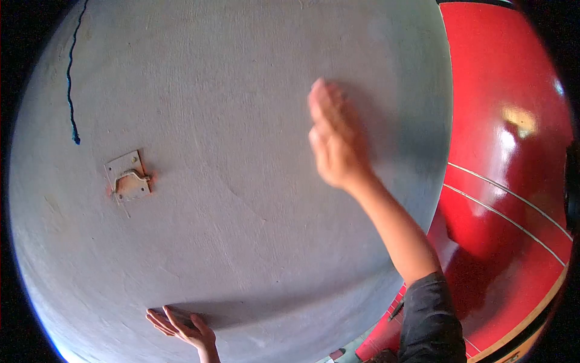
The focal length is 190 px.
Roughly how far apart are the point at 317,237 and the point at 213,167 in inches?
9.73

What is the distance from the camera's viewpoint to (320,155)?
280 mm

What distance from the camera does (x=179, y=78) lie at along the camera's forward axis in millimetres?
164

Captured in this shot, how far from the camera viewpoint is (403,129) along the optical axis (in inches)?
15.11

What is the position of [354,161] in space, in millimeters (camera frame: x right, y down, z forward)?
(94, -42, 276)

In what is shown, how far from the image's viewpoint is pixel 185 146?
0.201m

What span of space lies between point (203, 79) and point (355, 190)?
0.899 ft

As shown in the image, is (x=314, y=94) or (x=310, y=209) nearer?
(x=314, y=94)

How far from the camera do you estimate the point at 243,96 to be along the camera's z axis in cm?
21.1

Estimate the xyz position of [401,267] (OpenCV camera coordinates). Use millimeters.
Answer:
(206, 152, 290)

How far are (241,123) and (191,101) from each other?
0.240 ft

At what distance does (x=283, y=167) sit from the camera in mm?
277

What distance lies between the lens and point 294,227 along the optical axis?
33.2 centimetres

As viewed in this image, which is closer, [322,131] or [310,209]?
[322,131]

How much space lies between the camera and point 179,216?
0.747 ft

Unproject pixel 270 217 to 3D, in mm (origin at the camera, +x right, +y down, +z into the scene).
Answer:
(-38, 47, 301)

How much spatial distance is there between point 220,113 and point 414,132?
46.3 centimetres

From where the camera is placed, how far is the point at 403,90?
0.333 meters

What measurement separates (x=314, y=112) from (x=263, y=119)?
0.251 ft

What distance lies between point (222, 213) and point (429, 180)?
65.8cm
